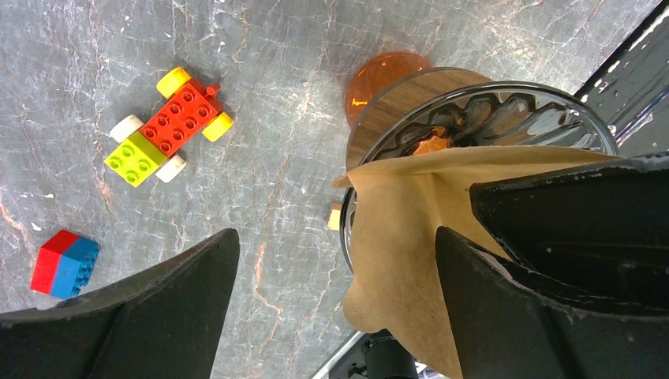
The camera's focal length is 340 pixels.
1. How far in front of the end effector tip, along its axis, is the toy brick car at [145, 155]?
11.8 centimetres.
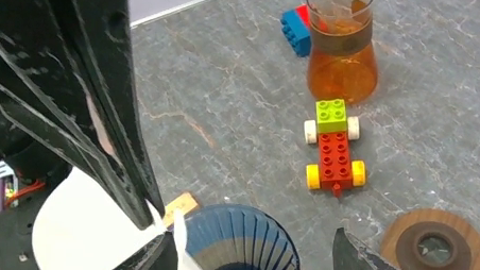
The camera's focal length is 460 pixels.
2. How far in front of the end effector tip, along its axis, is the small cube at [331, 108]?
31.3 centimetres.
